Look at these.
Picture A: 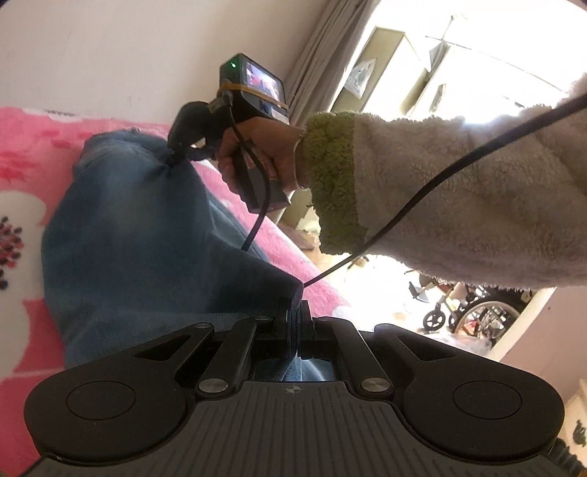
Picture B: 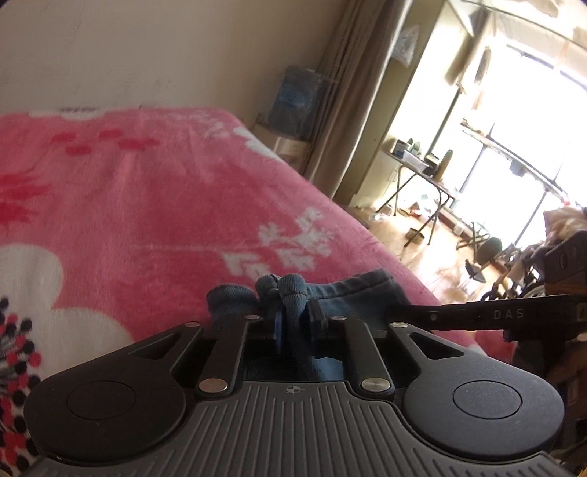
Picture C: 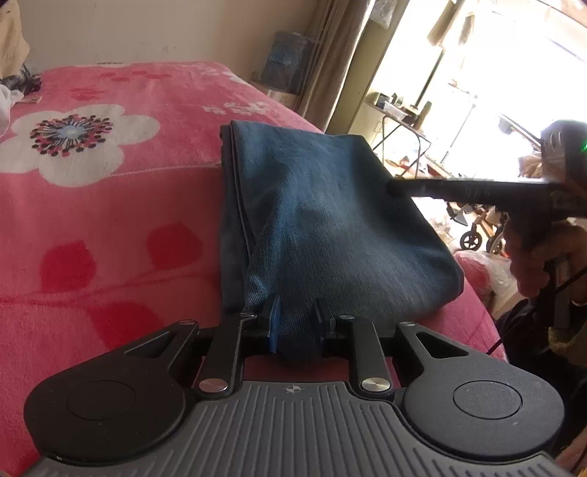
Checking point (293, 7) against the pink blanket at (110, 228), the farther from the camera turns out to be point (293, 7).
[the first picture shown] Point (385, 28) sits 1374 millimeters from the camera.
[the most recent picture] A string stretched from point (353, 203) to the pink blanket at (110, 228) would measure 206 millimeters.
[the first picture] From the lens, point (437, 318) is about 1505 millimeters away.
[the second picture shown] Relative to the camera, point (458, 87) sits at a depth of 1536 millimeters.
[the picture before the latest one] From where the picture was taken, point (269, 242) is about 283 millimeters away.
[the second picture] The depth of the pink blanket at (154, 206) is 265 millimeters.
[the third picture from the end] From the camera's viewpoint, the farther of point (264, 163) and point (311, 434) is point (264, 163).
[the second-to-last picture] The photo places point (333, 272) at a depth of 278 millimeters.
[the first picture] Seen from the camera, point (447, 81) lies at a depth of 1777 millimeters.
